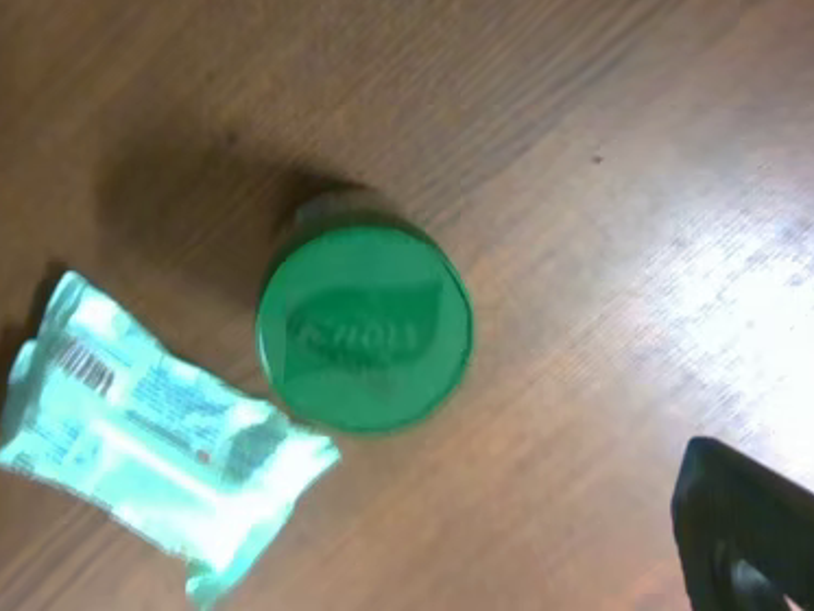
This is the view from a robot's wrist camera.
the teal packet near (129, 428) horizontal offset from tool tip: 0.072 m left
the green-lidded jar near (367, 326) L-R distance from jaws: 0.015 m right
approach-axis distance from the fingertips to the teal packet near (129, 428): 0.140 m
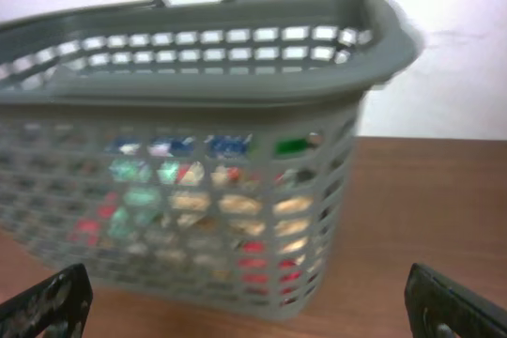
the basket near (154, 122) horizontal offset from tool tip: 0.050 m left
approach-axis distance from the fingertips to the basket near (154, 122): 0.080 m
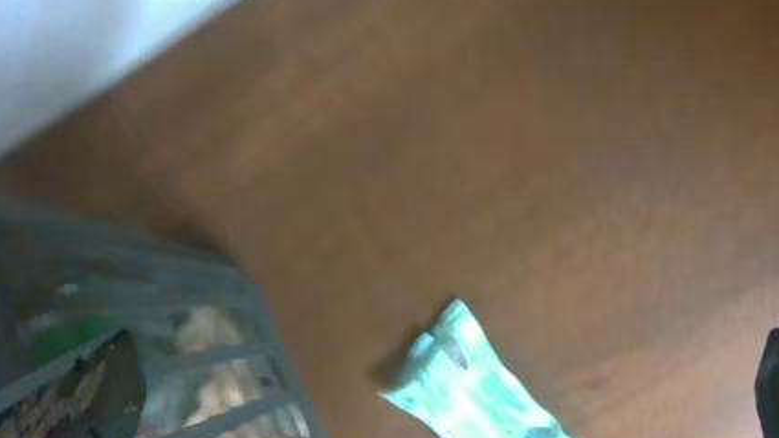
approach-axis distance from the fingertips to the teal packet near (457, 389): 0.215 m
